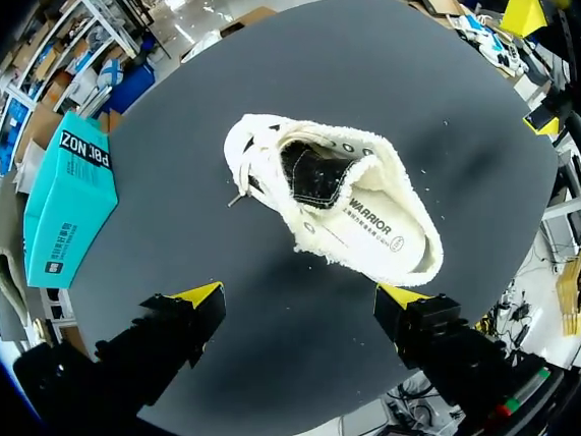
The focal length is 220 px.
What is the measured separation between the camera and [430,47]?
256 mm

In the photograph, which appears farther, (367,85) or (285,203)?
(367,85)

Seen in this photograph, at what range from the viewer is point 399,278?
0.166 m

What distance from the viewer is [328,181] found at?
0.468ft

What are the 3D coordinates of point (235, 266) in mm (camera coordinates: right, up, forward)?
(-64, -57, 242)

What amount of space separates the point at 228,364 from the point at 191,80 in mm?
474

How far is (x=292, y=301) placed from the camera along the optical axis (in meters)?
0.225

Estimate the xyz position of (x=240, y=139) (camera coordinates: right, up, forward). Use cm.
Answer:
(-5.2, 8.0, 20.6)

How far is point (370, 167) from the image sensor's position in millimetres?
139

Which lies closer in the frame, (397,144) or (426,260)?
(426,260)

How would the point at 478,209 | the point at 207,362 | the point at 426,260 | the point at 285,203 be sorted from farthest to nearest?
1. the point at 207,362
2. the point at 478,209
3. the point at 426,260
4. the point at 285,203

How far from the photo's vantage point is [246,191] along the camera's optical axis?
0.234m

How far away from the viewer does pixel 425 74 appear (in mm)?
246

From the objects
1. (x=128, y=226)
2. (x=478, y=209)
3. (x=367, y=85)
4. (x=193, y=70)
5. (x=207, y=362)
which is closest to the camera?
(x=478, y=209)

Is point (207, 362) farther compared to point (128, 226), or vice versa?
point (128, 226)

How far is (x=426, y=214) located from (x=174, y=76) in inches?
20.10

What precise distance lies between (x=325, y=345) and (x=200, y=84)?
1.478ft

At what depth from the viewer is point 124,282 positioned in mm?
269

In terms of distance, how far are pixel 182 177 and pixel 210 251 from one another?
0.115 metres

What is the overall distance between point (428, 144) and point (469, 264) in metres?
0.164

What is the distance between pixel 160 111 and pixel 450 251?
0.517 m

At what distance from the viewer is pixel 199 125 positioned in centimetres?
29.1

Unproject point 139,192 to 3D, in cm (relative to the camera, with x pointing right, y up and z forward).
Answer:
(-25.0, 4.0, 29.1)
